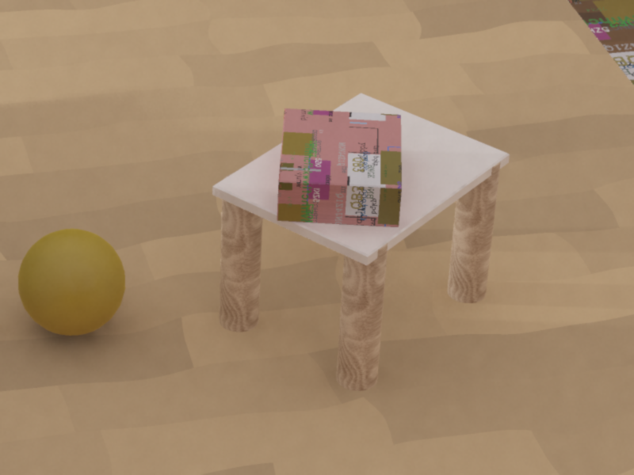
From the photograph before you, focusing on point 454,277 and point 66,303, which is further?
point 454,277

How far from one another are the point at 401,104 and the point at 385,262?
14.15 inches

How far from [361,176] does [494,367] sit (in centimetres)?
16.1

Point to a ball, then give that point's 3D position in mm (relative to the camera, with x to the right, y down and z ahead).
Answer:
(71, 282), at (-149, 27, 1268)

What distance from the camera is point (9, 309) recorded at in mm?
1331

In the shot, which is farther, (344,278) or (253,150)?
(253,150)

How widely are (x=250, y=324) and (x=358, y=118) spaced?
149mm

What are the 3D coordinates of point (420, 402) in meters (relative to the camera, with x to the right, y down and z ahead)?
(0.063, 0.101, 1.271)

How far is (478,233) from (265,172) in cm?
14.7

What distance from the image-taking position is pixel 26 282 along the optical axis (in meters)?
1.280

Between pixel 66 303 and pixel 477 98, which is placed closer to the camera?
pixel 66 303

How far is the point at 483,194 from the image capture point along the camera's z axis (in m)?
1.314

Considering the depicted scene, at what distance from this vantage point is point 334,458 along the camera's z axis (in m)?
1.222

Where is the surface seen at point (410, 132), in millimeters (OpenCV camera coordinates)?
(59, -67, 1334)

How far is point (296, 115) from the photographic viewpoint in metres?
1.288

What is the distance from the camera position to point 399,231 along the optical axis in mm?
1237

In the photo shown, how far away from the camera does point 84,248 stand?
4.191 ft

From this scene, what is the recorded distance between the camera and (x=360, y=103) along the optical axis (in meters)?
1.362
